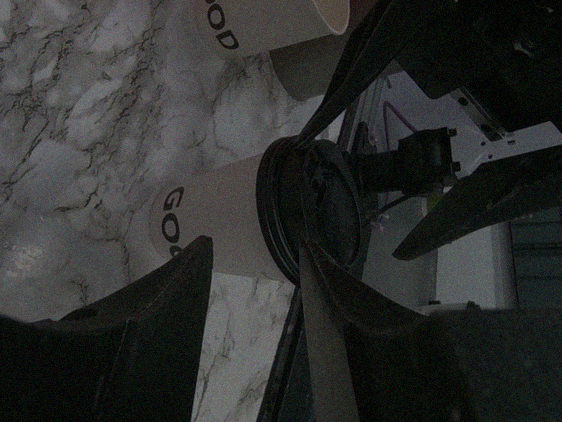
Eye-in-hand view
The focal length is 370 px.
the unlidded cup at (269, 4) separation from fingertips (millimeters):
206
